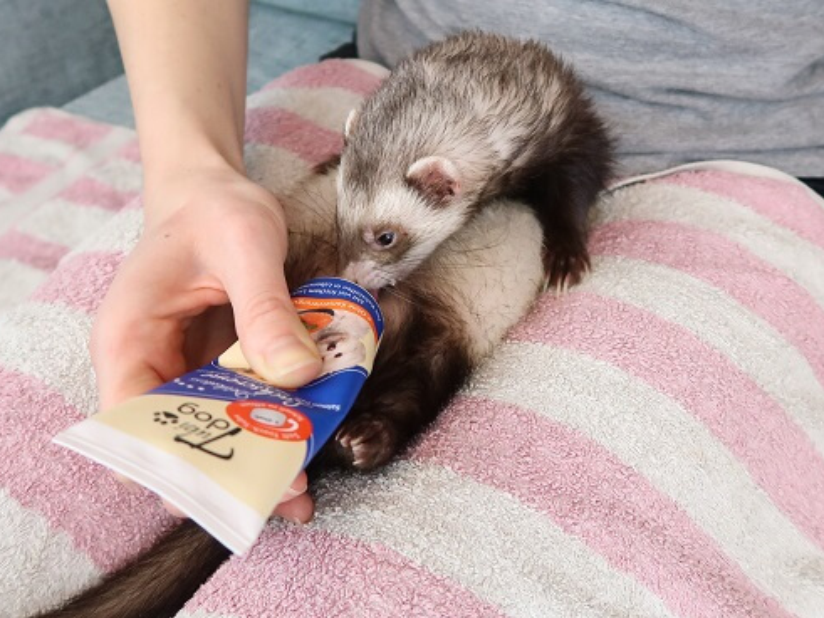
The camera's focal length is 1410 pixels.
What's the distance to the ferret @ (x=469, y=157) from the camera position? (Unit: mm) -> 715 mm
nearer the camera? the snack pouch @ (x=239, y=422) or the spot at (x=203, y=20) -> the snack pouch @ (x=239, y=422)
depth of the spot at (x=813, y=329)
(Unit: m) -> 0.62 m
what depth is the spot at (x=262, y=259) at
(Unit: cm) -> 53 cm
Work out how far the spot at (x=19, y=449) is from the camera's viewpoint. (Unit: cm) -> 55 cm
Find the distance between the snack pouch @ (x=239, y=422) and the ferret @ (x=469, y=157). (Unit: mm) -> 295 mm
